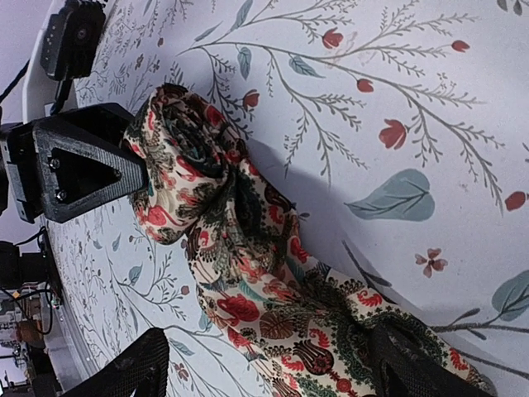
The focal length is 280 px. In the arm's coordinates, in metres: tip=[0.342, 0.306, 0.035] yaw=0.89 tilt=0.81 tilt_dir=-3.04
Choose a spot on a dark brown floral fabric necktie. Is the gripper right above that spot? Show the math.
Dark brown floral fabric necktie: at (298, 318)
Spot straight below the gripper: (280, 335)
Offset right in the picture ≈ 0.004 m
Offset up in the picture ≈ 0.006 m
Picture right, in the arm's axes = (cos(yaw), sin(yaw)) = (cos(0.89), sin(0.89)) = (0.629, 0.777)
Picture up, in the arm's axes = (-sin(yaw), cos(yaw)) = (-0.777, 0.629)
Move = offset right × picture right + offset up × picture up = 0.004 × (0.629, 0.777) + 0.006 × (-0.777, 0.629) = (-0.002, 0.007) m
Target = tip + move = (0.342, 0.306) + (-0.002, 0.007) = (0.340, 0.313) m
Length of the move = √((-0.002)² + 0.007²) = 0.007 m
Lined up (within 0.02 m)? 0.007 < 0.02, so yes
